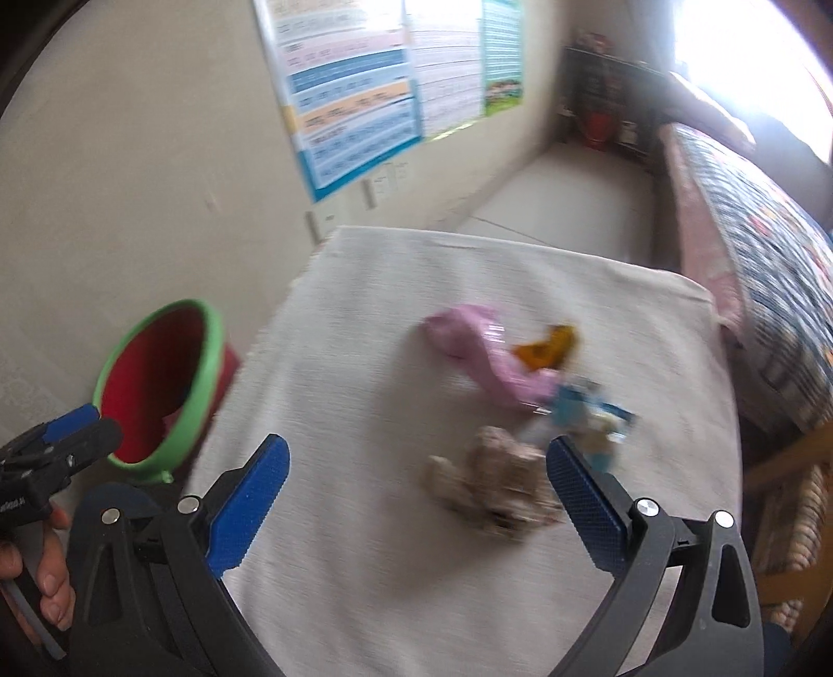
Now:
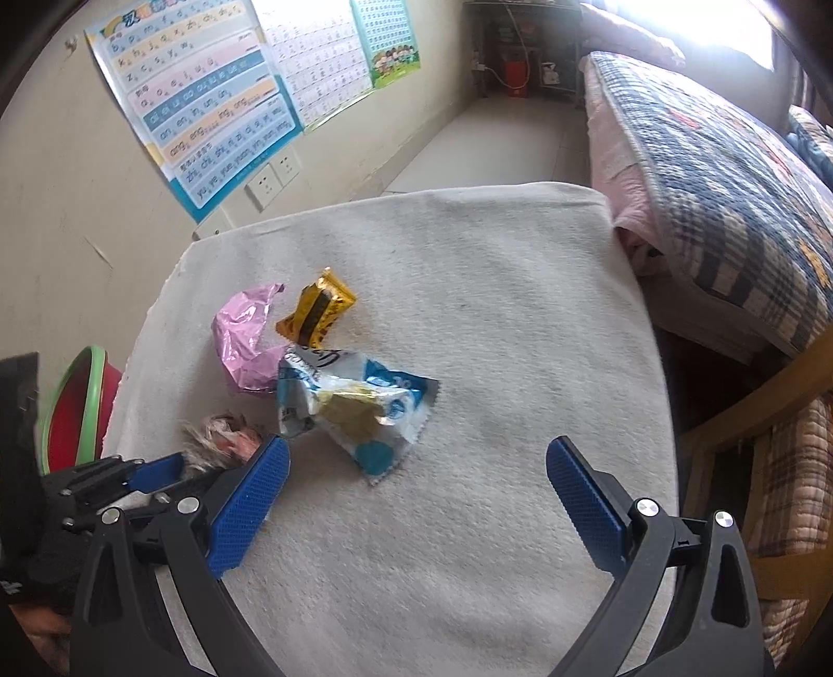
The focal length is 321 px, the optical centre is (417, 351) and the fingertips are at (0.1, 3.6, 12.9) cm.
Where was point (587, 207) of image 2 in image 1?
[702, 303]
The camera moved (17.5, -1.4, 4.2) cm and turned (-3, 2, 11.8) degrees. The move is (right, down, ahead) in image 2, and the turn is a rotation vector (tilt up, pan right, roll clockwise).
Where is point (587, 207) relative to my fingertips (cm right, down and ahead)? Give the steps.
Same point in image 1: (702, 303)
Lens distortion: too large to triangulate
Estimated depth ≈ 25.1 cm
Right of the camera ≈ 16.1 cm
Down from the camera ≈ -13.7 cm
From the fingertips = (right, down, depth) − fingertips = (16.1, -13.7, 25.1) − (0.1, 3.6, 12.9) = (16.0, -17.3, 12.2) cm
Between the fingers? no
